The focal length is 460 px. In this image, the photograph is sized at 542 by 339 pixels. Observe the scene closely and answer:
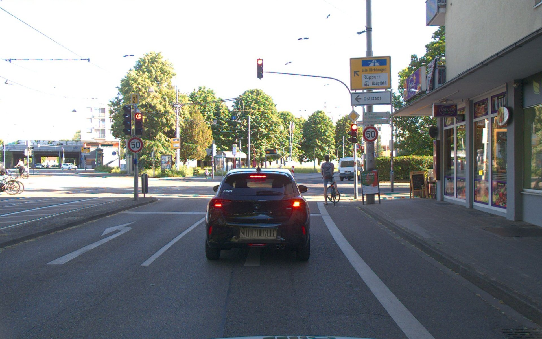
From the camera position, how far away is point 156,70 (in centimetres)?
5843

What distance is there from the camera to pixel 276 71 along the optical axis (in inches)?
821

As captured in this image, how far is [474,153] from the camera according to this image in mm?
13693

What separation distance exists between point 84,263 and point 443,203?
12.1 metres

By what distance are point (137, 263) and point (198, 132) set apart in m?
60.2

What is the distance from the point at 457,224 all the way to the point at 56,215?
1110cm

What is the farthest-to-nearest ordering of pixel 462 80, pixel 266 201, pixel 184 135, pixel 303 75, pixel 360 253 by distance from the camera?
1. pixel 184 135
2. pixel 303 75
3. pixel 462 80
4. pixel 360 253
5. pixel 266 201

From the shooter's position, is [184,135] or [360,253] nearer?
[360,253]

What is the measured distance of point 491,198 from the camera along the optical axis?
12.4 m

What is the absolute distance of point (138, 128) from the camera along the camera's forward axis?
61417 millimetres

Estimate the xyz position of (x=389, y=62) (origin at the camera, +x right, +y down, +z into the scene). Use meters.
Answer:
(4.37, -3.80, 17.40)

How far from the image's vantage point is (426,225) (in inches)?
411

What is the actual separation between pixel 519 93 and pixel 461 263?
570 centimetres

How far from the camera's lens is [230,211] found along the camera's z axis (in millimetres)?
7027

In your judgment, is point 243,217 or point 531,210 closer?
point 243,217

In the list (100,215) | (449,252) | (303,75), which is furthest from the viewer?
(303,75)

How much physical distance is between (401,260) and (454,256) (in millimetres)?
826

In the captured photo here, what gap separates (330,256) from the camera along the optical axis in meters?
7.67

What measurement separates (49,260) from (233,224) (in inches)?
118

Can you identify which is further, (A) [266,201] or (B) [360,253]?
(B) [360,253]

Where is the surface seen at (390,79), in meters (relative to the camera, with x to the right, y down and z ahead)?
(4.38, -3.16, 17.39)

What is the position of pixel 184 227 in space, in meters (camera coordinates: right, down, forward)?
(-2.18, 1.40, 10.99)

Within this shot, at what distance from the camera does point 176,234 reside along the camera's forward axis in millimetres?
9982
